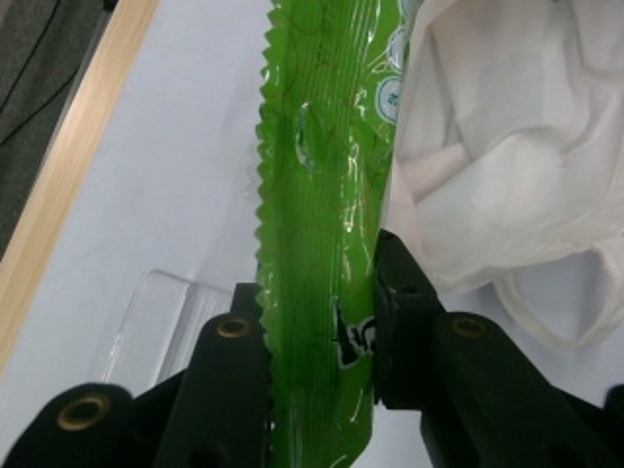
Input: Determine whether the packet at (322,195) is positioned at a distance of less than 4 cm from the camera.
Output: no
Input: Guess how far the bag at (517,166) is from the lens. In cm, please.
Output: Depth: 33.1 cm.
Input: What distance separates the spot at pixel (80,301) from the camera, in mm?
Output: I'd estimate 384 mm.
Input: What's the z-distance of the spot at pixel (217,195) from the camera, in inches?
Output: Roughly 15.3 in.
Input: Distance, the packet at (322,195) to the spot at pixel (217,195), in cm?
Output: I get 32.0 cm.
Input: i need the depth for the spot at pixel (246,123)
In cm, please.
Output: Estimated at 40.2 cm.
